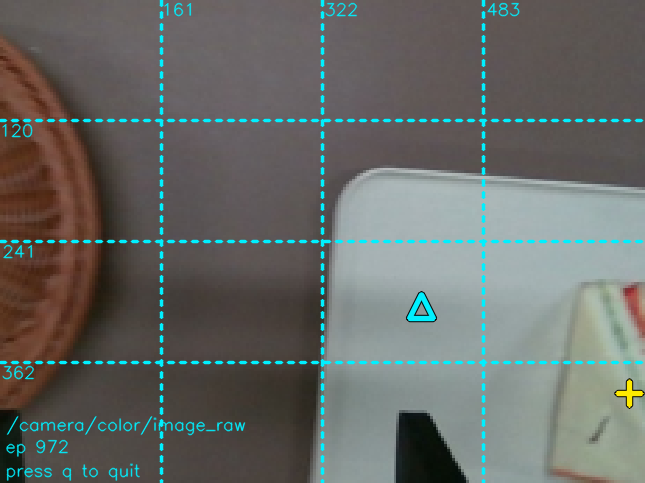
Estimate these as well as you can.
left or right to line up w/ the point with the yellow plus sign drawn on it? right
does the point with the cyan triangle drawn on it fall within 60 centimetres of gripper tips Yes
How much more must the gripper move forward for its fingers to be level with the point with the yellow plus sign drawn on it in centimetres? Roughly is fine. 23
